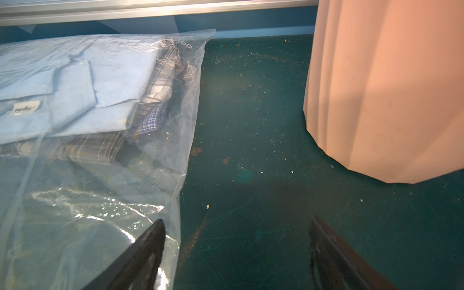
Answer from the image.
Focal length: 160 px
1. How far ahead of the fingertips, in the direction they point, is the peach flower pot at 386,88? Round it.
About 5 cm
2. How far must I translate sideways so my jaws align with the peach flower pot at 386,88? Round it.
10 cm right
